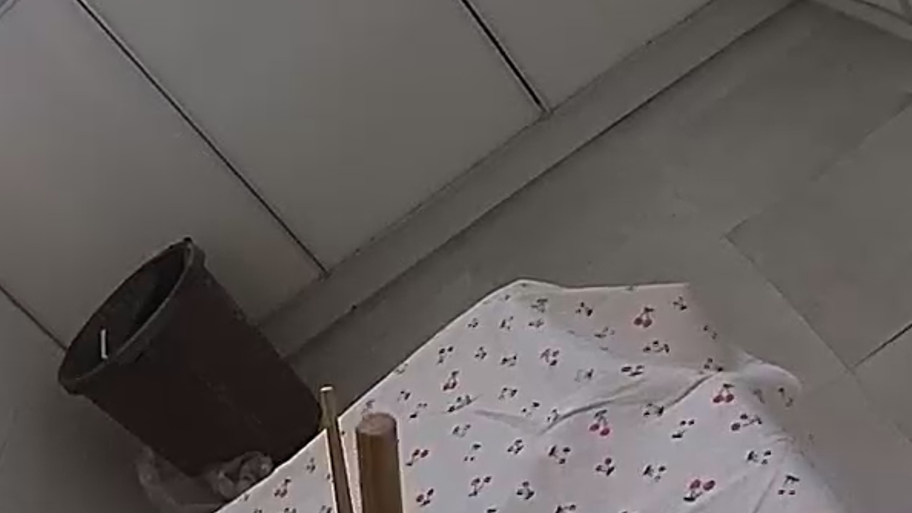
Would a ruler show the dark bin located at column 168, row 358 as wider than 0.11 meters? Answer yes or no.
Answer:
yes
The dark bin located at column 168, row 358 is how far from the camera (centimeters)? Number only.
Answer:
114.5
